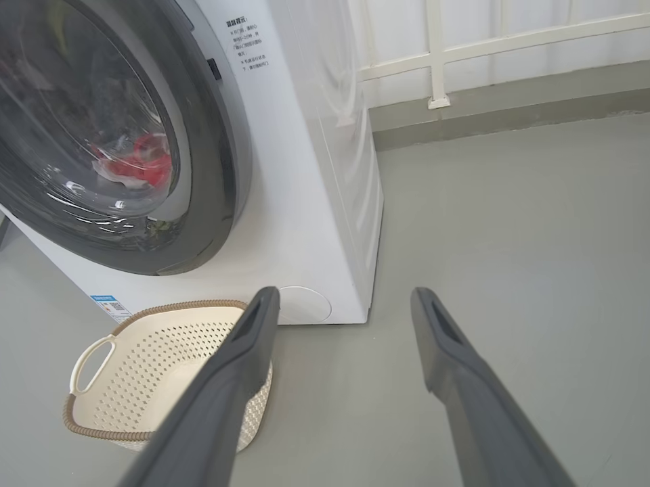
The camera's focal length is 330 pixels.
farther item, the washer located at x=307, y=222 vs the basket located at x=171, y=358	the basket
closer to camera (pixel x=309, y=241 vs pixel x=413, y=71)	pixel x=309, y=241
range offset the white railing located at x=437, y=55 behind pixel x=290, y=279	42.4cm
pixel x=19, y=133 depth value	46.4cm
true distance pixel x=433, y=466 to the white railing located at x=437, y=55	100.8cm
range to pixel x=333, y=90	44.6cm
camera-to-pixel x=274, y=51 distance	31.1cm
